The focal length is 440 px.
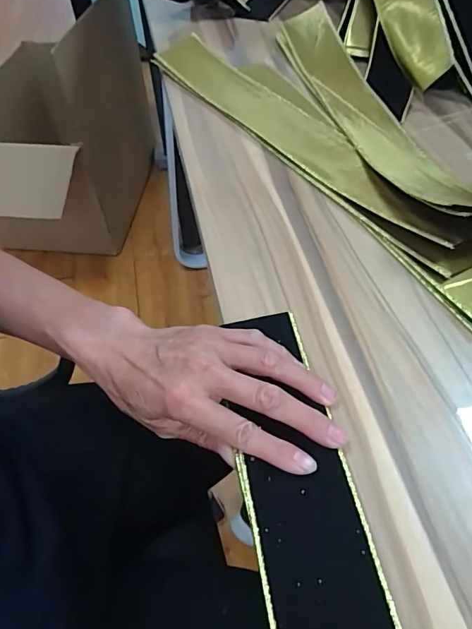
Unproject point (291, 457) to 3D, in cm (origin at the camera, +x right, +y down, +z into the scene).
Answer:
(3.1, 8.1, 24.7)

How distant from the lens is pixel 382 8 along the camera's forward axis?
1.747 feet

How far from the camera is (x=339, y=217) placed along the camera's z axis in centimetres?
39.3

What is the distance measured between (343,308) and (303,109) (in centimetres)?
27.4

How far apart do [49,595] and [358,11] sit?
683mm

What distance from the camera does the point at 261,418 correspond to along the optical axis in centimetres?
25.9

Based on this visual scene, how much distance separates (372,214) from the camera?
0.381m

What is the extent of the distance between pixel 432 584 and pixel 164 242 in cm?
144.9

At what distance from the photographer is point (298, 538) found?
0.227m

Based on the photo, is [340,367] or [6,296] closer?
[340,367]

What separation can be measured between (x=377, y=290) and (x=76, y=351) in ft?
0.746

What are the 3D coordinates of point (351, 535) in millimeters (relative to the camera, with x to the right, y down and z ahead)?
(61, 117, 228)

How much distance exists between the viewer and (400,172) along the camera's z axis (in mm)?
414

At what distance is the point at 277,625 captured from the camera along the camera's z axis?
0.651ft

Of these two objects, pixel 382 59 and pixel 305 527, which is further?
pixel 382 59

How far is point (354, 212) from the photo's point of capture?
0.389 metres

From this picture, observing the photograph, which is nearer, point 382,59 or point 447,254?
point 447,254

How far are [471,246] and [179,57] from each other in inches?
16.92

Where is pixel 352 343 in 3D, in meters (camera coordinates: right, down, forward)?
(0.083, 0.021, 0.316)

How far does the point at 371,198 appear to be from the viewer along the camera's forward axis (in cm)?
39.1

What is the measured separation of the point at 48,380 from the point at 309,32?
1.892 feet

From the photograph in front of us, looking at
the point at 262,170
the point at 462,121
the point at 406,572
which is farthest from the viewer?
the point at 462,121

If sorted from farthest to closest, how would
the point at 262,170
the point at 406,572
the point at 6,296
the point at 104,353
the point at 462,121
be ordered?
the point at 462,121 → the point at 262,170 → the point at 6,296 → the point at 104,353 → the point at 406,572
